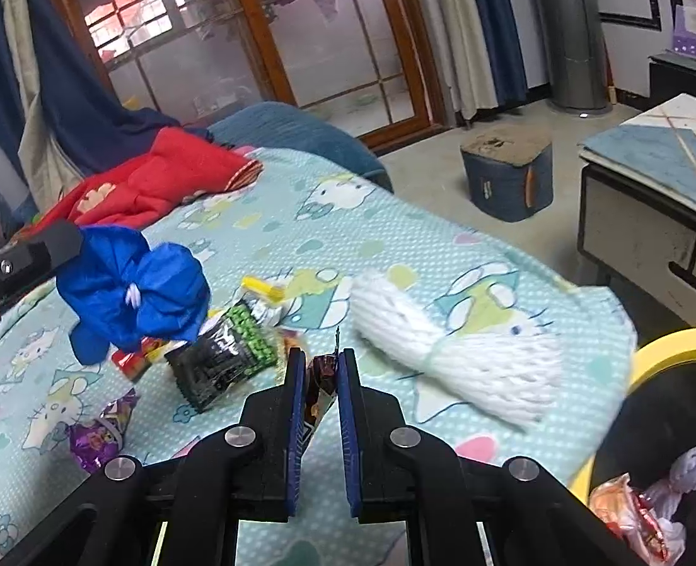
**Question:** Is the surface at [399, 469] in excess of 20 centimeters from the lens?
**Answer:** no

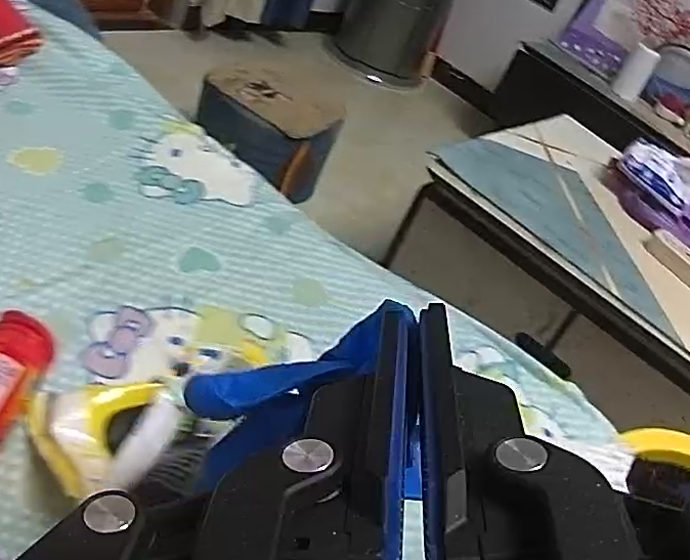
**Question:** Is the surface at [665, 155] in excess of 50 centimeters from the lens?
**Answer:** yes

